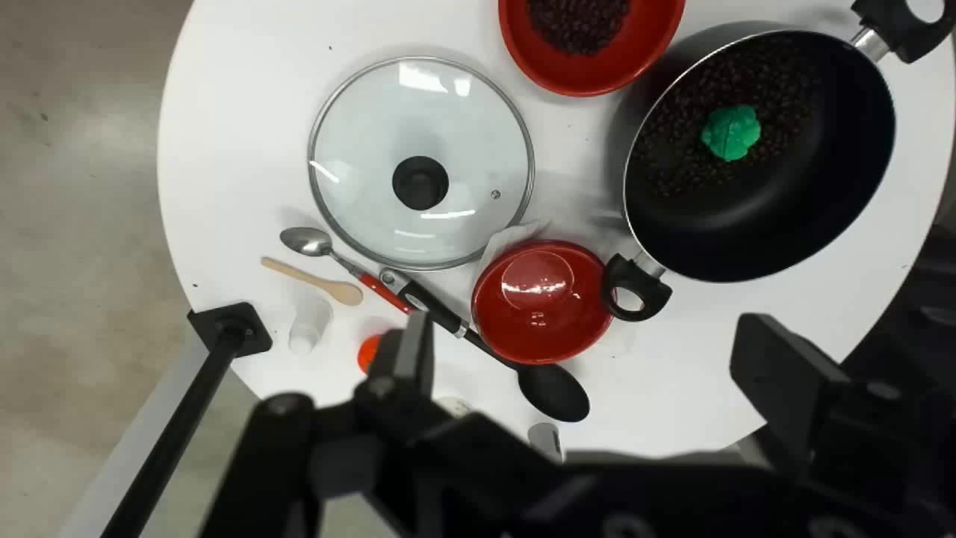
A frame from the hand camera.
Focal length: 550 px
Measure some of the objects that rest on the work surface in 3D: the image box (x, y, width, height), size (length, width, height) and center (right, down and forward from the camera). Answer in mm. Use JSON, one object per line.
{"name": "glass pot lid", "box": [308, 57, 226, 213], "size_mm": [241, 230, 59], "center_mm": [-64, -95, 587]}

